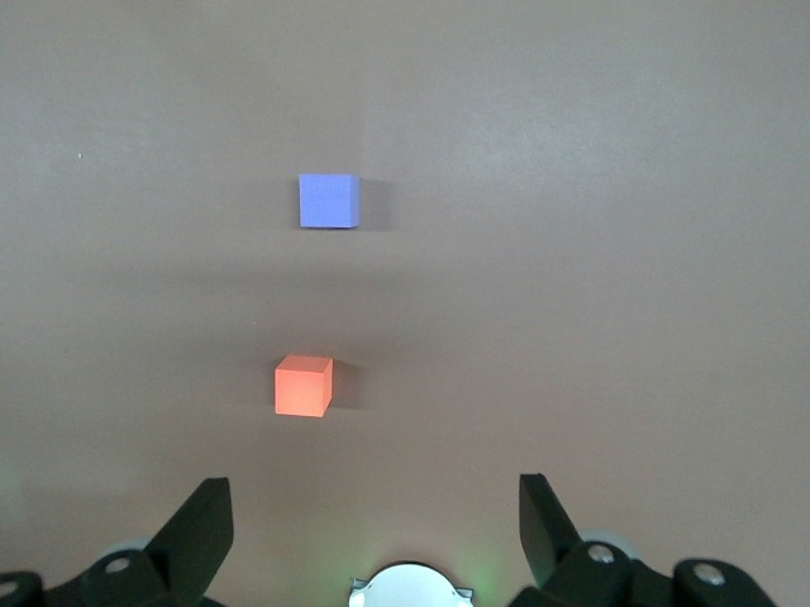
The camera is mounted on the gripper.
> distance from fingertips to the blue block?
44.5 cm
